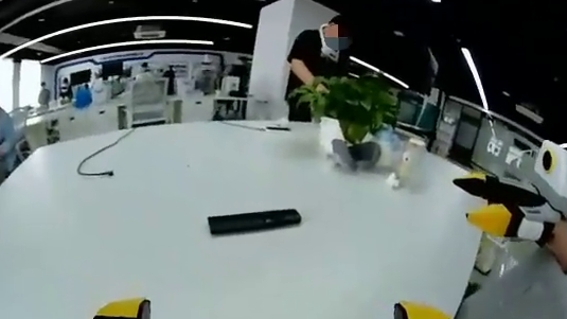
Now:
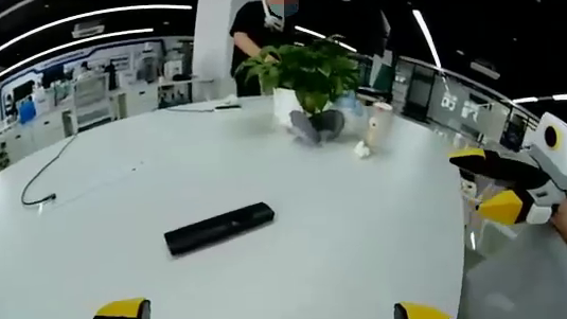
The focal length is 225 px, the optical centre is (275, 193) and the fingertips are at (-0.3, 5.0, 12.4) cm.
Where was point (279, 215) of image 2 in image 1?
[306, 221]
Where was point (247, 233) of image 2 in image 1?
[277, 230]
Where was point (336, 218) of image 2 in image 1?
[356, 232]
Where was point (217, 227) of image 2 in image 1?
[253, 220]
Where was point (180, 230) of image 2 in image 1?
[222, 217]
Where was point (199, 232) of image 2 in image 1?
[238, 221]
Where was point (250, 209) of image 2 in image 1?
[283, 212]
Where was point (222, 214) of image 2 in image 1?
[259, 212]
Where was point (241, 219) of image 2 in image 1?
[274, 218]
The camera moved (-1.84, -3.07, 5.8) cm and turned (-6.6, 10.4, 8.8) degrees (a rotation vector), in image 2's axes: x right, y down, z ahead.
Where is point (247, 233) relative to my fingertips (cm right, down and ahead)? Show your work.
In image 1: (277, 230)
Lens distortion: small
Corrected for the turn = (277, 230) rotated by (6.6, -10.4, -8.8) degrees = (240, 207)
Disparity in y = 207 - 233 = -26 px
Pixels from centre = 207 - 193 = 14 px
Depth = (focal length × move down - pixels from centre × move ahead) / disparity = (225 × (-3.07) - 14 × 5.8) / (-26) = (-690.75 - 81.2) / (-26) = -771.95 / (-26) = 29.7 cm
Right of the camera ≈ -3.8 cm
Down from the camera ≈ 5.4 cm
Offset = (right, down, depth) - fingertips = (-3.8, 5.4, 29.7) - (-0.3, 5.0, 12.4) = (-3.5, 0.4, 17.3) cm
Would closing now pinch that exact spot? no
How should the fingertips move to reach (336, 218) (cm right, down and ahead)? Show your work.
In image 1: (356, 232)
Lens distortion: too large to triangulate
Depth by eye ≈ 33.2 cm
Right of the camera ≈ 9.2 cm
Down from the camera ≈ 3.9 cm
Offset = (right, down, depth) - fingertips = (9.2, 3.9, 33.2) - (-0.3, 5.0, 12.4) = (9.5, -1.1, 20.8) cm
Would closing now pinch that exact spot? no
